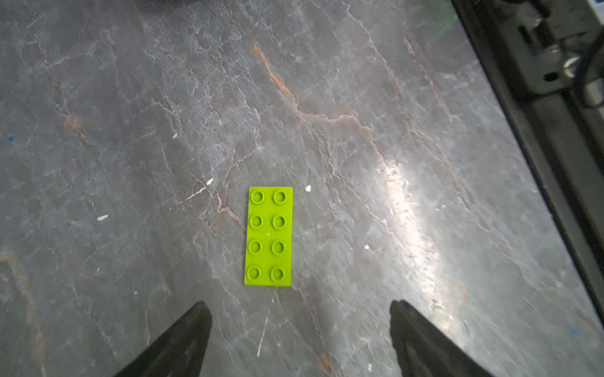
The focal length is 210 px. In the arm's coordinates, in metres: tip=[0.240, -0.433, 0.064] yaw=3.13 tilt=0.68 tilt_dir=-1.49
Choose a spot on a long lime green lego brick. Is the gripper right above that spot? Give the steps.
Long lime green lego brick: pixel (271, 200)
Going straight down, the gripper lands at: (306, 282)
Error right in the picture ≈ -0.024 m
Error up in the picture ≈ 0.053 m
Picture right, in the arm's axes = (cos(yaw), sin(yaw)) = (cos(3.13), sin(3.13)) = (-1.000, 0.012)
Picture up, in the arm's axes = (-sin(yaw), cos(yaw)) = (-0.012, -1.000)
Move = error right × picture right + error up × picture up = -0.024 × (-1.000, 0.012) + 0.053 × (-0.012, -1.000) = (0.023, -0.053) m
New position = tip + move = (0.240, -0.433) + (0.023, -0.053) = (0.263, -0.486) m
Distance to move = √(0.023² + (-0.053)²) = 0.058 m
Lined up (within 0.02 m)? 0.058 ≥ 0.02, so no
